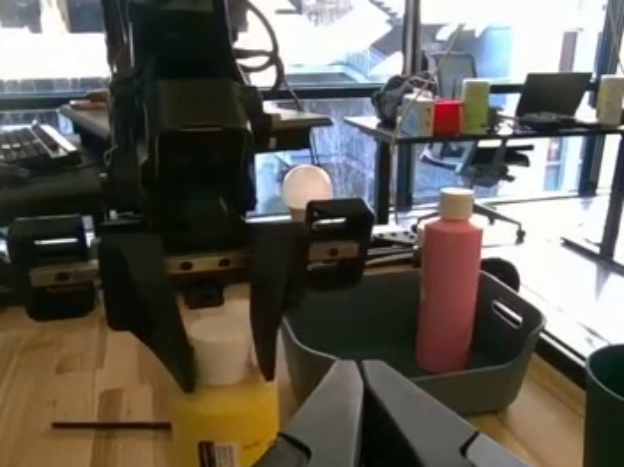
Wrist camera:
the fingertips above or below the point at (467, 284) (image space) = below
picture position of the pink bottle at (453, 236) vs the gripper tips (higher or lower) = higher
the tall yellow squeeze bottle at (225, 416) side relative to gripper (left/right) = left
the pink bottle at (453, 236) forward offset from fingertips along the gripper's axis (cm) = 35.8
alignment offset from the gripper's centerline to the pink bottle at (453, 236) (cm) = 10.3 to the right and 7.5 down
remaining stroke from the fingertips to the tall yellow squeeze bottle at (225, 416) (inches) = 4.4
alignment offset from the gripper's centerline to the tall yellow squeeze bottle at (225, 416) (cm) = 4.8 to the left and 8.3 down
